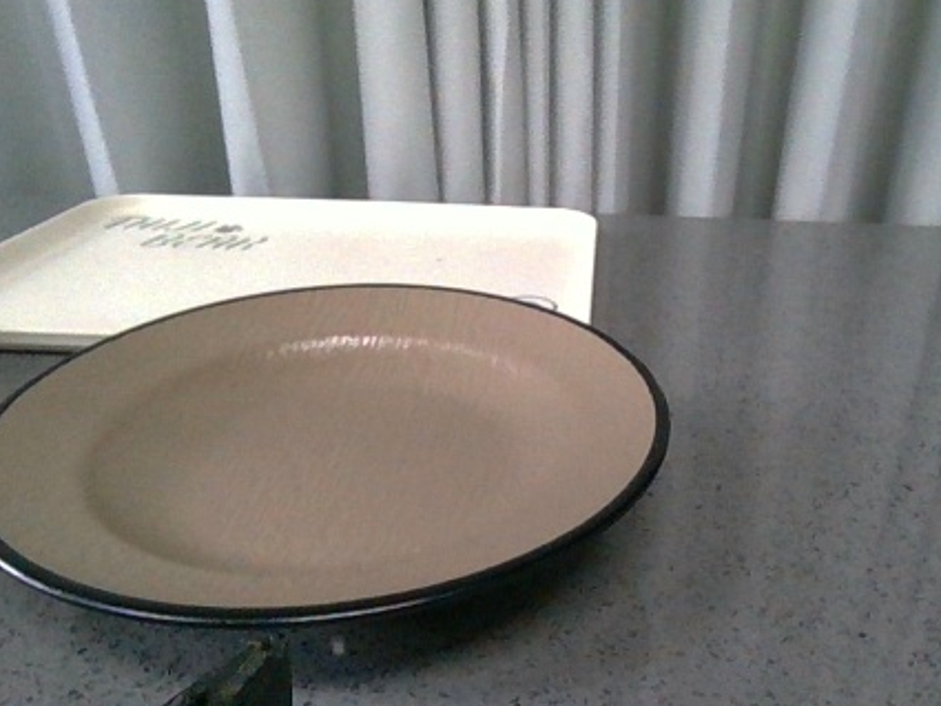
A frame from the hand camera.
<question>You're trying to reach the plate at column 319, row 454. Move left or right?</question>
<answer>Left.</answer>
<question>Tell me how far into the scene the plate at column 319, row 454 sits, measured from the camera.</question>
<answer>About 33.4 cm.</answer>
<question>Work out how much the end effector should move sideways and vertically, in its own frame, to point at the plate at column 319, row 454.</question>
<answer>9.9 cm to the left and 9.4 cm down.</answer>
